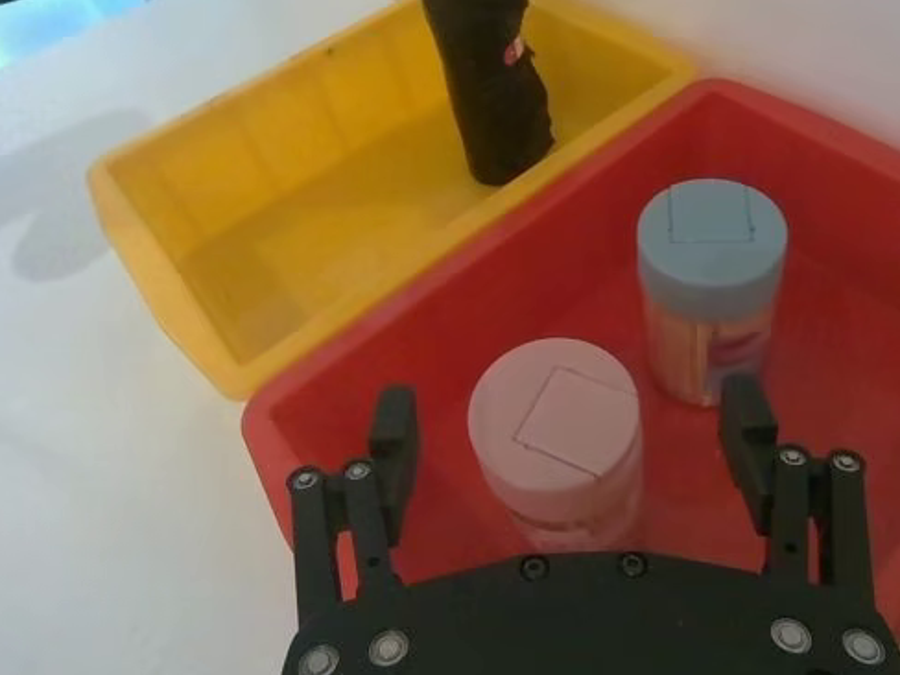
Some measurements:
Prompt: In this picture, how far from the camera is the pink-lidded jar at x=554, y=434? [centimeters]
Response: 20.3cm.

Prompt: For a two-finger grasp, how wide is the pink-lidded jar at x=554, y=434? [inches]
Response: 1.9in.

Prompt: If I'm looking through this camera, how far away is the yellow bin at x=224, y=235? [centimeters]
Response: 39.7cm.

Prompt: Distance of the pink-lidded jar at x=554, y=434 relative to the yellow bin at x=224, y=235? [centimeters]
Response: 26.8cm.

